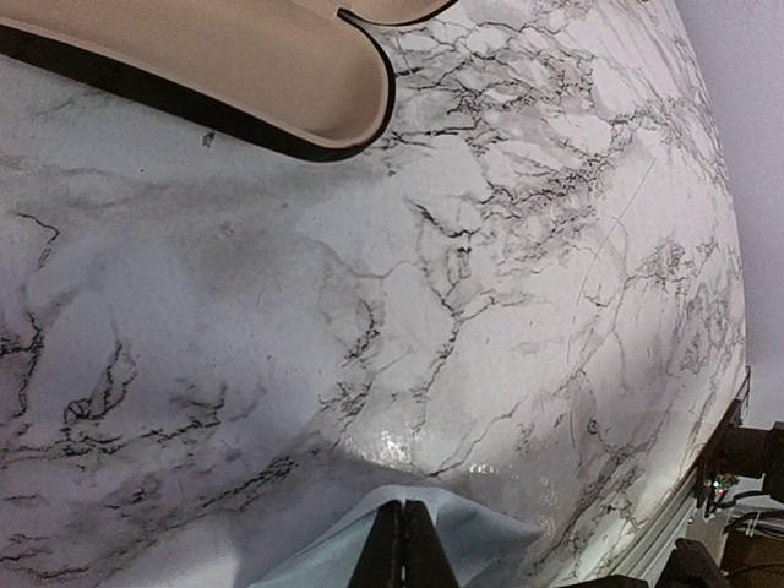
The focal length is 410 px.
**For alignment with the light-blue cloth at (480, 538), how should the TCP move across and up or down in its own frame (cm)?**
3.3 centimeters right, 6.8 centimeters down

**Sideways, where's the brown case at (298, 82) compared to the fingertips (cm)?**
3.4 centimeters left

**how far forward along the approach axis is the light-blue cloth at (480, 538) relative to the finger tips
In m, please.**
0.036 meters

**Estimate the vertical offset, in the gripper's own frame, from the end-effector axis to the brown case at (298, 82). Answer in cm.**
10.2 centimeters up

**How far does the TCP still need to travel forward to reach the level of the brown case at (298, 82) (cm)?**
7.6 centimeters

